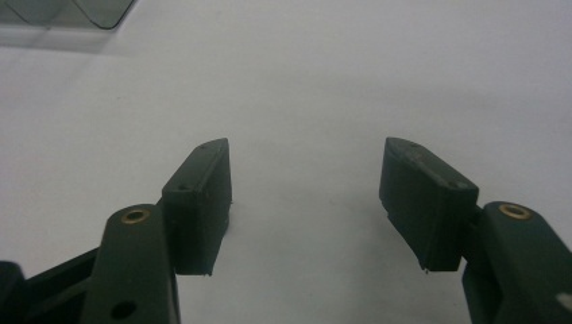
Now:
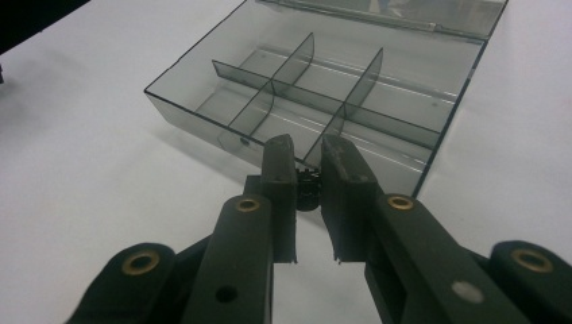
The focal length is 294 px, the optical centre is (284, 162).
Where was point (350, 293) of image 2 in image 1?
[74, 79]
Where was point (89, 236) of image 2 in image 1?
out of view
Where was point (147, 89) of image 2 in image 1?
out of view
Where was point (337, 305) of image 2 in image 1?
[64, 89]
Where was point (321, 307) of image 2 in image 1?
[51, 94]
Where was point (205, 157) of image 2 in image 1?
out of view
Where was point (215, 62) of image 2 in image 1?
out of view
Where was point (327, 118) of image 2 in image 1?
out of view
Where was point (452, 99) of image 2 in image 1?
out of view
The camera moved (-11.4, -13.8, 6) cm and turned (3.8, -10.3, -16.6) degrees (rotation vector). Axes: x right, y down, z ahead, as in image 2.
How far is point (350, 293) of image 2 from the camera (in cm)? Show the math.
Match in image 1: (74, 79)
Lens distortion: small
Without the rotation = (74, 79) rotated by (-3.8, 10.3, 16.6) degrees = (173, 63)
Disparity in y = 63 − 293 = -230 px
Pixels from centre = 63 − 162 = -99 px
Depth = (focal length × move down − pixels from centre × move ahead) / disparity = (294 × (-13.8) − (-99) × 6) / (-230) = (-4057.2 − (-594)) / (-230) = -3463.2 / (-230) = 15.1 cm
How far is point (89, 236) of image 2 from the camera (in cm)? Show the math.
Match in image 1: out of view, so can't triangulate
Depth ≈ 19.2 cm
